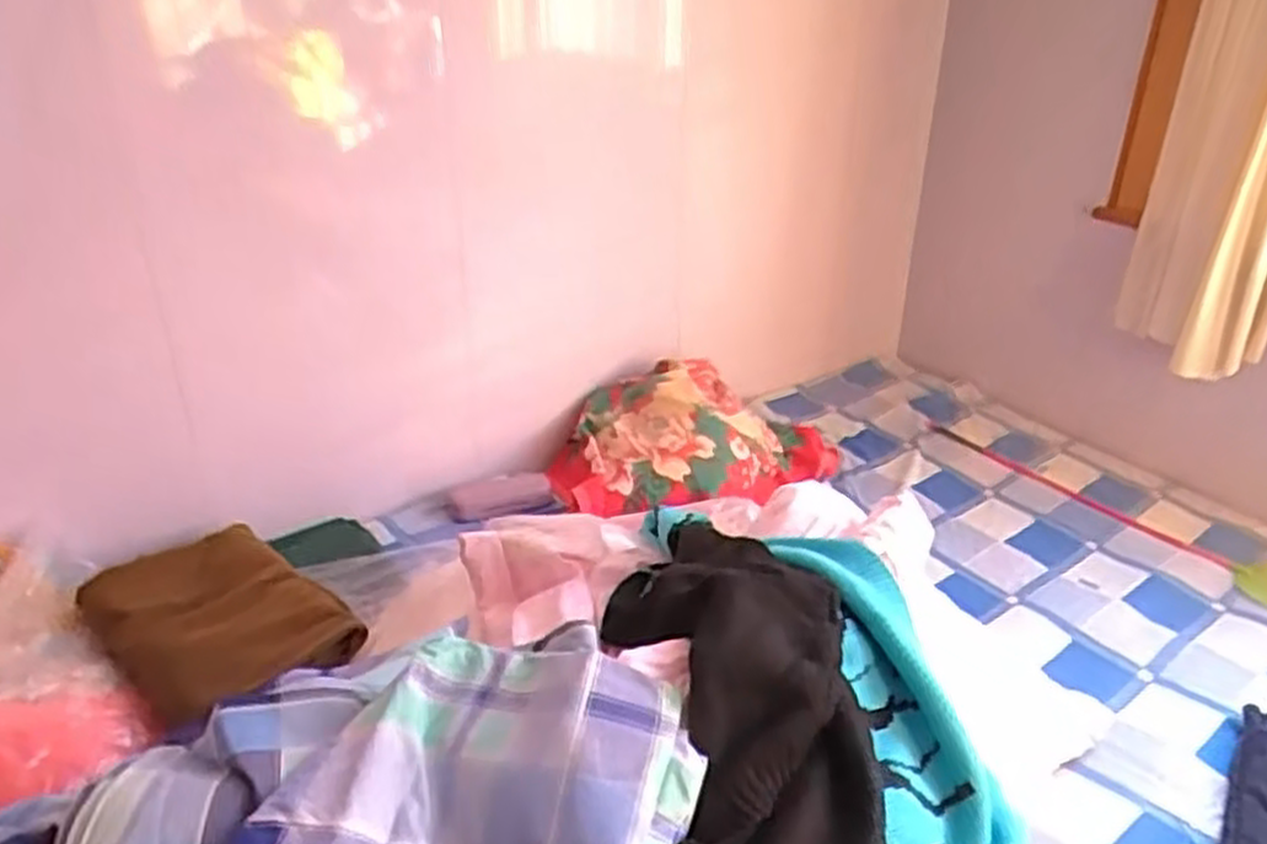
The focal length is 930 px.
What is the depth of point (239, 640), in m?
1.101
